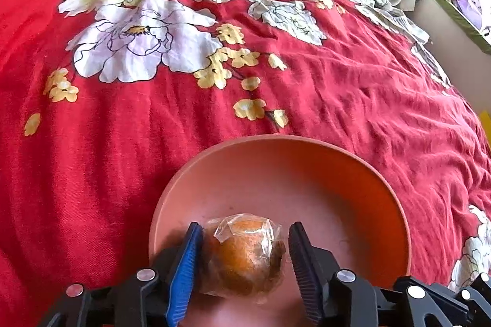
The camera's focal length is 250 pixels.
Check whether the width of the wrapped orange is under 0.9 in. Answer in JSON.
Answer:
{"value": false}
